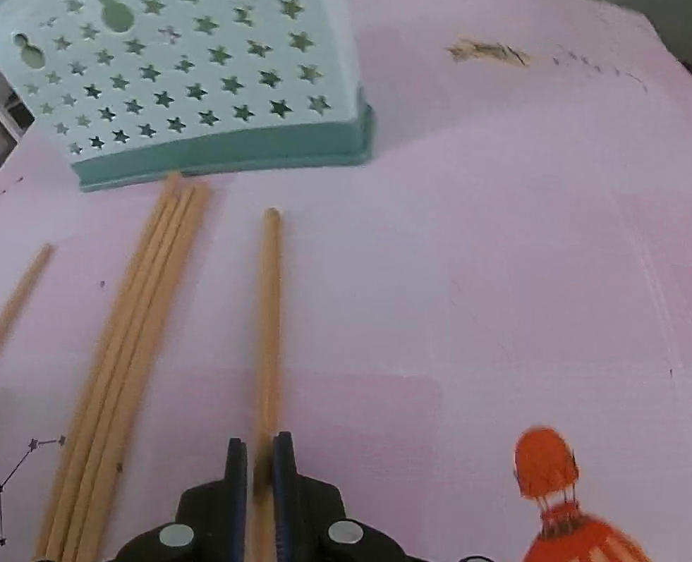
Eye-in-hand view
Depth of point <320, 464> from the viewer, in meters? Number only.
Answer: 0.12
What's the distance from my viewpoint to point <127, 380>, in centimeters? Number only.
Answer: 14
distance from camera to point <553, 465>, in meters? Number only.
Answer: 0.11
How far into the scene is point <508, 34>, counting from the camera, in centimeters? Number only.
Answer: 29
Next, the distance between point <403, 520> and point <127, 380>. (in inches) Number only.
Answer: 4
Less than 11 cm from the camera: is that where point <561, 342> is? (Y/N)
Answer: N
